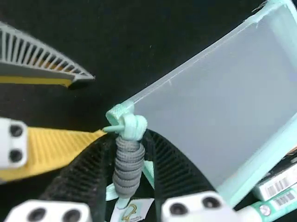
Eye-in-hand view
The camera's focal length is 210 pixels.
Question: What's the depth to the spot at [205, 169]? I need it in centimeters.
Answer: 21.2 centimeters

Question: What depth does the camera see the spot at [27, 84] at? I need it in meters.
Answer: 0.186 meters

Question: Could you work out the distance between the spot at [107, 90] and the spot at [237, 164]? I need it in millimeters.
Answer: 152 millimeters

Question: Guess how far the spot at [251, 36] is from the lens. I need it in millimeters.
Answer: 235 millimeters

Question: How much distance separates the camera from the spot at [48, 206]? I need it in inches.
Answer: 2.9 inches

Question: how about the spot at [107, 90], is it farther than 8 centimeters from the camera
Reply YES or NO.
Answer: YES

